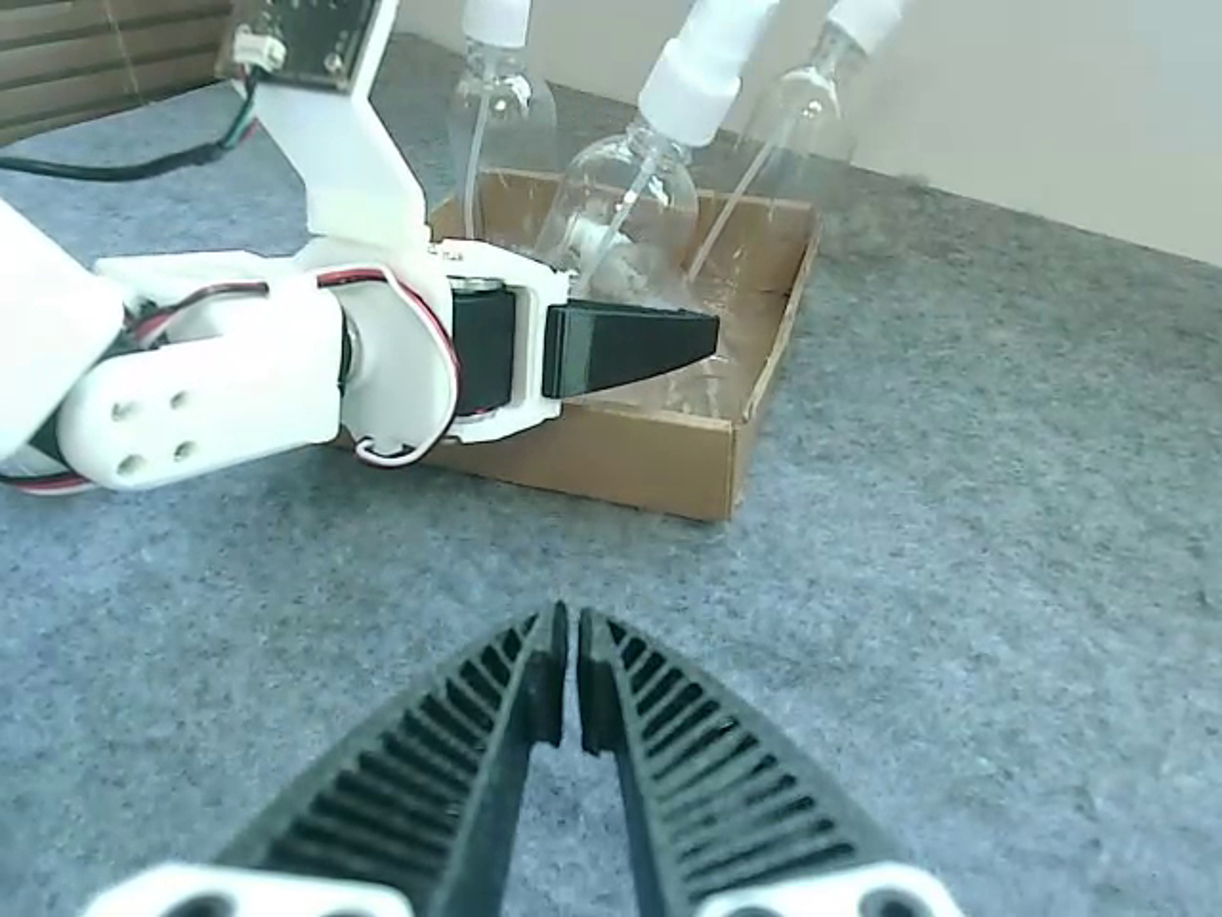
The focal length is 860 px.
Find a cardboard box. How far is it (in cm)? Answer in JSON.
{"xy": [613, 449], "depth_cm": 26.0}
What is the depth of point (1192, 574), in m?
0.25
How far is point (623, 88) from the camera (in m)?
0.54
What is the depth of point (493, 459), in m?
0.28
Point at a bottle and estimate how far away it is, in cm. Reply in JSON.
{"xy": [503, 109], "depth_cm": 32.5}
